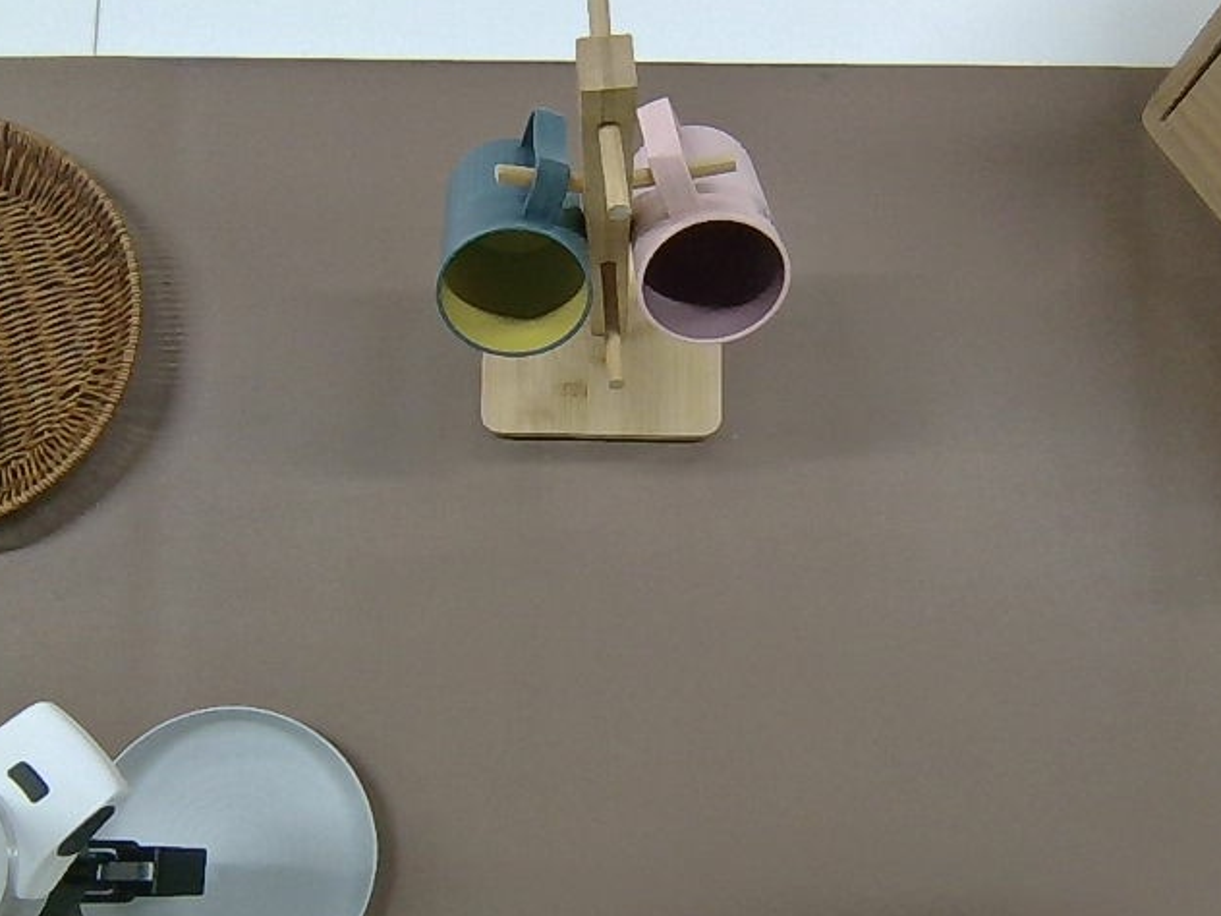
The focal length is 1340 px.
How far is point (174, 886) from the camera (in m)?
0.741
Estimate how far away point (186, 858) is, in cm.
75.5
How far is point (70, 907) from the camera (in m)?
0.699
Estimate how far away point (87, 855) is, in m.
0.710
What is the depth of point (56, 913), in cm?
68.7
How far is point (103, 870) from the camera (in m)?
0.728
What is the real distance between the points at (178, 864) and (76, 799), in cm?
12.0
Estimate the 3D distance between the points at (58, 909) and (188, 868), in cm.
8.1
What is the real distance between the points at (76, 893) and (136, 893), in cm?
6.2
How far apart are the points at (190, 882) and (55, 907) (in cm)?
9.4
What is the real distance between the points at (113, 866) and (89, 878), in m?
0.019
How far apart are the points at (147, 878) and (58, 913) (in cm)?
4.8
